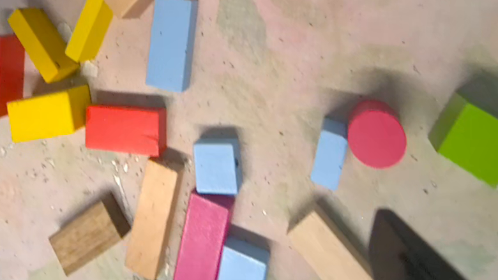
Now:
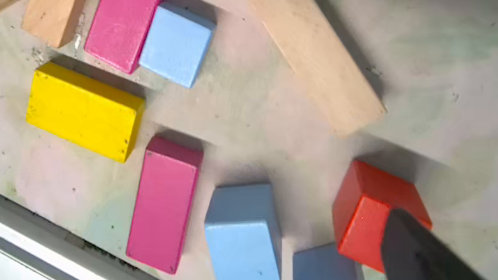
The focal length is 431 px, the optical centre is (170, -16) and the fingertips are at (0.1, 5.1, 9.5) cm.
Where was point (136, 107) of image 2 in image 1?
out of view
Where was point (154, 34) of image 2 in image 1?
[224, 267]
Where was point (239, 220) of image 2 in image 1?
out of view
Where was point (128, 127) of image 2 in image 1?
out of view
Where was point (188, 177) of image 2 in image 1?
out of view
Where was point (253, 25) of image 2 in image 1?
[298, 252]
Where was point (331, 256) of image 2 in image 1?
out of view
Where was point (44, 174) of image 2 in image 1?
out of view
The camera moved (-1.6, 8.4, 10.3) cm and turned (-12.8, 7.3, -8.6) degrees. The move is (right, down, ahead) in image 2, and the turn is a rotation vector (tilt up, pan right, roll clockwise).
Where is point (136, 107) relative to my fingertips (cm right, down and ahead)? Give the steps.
Same point in image 1: out of view, so can't triangulate
Depth ≈ 22.0 cm
Right of the camera ≈ -1.7 cm
Down from the camera ≈ 5.9 cm
From the fingertips = (right, down, depth) - fingertips = (-1.7, 5.9, 22.0) - (0.1, 5.1, 9.5) = (-1.8, 0.8, 12.5) cm
If I closed now, would that point be between the fingertips? no
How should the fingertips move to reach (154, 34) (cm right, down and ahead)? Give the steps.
Same point in image 1: (224, 267)
Lens distortion: small, but non-square pixels can throw off triangulation
Depth ≈ 20.9 cm
Right of the camera = (x - centre x) · depth / focal length = (154 - 170) · 20.9 / 431 = -0.8 cm
Down from the camera = (y - centre y) · depth / focal length = (34 - (-16)) · 20.9 / 431 = 2.4 cm
From the fingertips = (right, down, depth) - fingertips = (-0.8, 2.4, 20.9) - (0.1, 5.1, 9.5) = (-0.9, -2.7, 11.4) cm
If I closed now, would that point be between the fingertips? no
